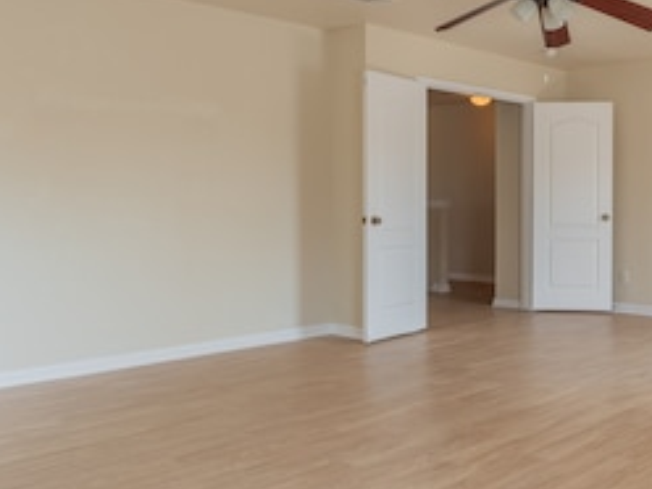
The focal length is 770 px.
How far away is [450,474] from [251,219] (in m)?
3.38

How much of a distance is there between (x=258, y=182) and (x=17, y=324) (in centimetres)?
194

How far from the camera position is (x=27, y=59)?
5174mm

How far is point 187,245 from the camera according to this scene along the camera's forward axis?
591cm

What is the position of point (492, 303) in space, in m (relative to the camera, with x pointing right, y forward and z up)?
(1.83, 8.15, -0.63)

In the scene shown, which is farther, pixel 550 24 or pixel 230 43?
pixel 230 43

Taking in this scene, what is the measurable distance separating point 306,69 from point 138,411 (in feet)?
10.2

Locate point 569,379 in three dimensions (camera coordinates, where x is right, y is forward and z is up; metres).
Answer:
(1.55, 4.72, -0.86)

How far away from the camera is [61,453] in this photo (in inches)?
150

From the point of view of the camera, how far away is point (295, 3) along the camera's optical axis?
5.62 metres

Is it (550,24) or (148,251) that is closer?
(550,24)

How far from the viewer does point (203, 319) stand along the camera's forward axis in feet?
19.8

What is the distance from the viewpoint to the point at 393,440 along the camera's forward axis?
371 cm

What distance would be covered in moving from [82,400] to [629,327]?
440 cm

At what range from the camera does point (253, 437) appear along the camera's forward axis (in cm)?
389

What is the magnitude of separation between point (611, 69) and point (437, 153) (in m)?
3.13

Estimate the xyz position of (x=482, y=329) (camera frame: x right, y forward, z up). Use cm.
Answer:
(139, 665, -75)

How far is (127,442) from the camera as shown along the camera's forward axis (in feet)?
12.9

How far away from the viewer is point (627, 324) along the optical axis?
667 centimetres

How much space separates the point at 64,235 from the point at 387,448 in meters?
2.81
